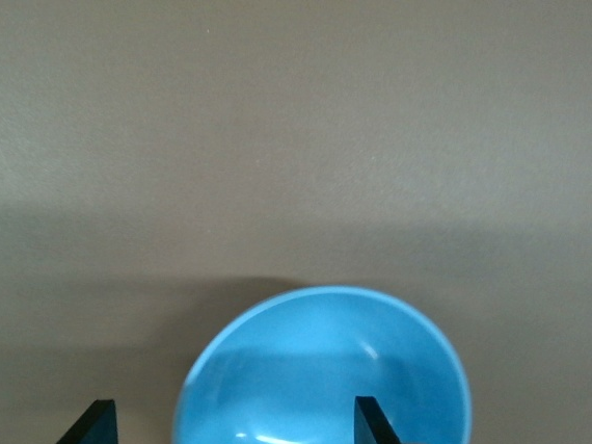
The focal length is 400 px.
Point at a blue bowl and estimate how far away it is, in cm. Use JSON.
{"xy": [265, 416], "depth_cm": 21.5}
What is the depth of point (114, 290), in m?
0.211
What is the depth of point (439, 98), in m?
0.218
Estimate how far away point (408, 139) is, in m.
0.219
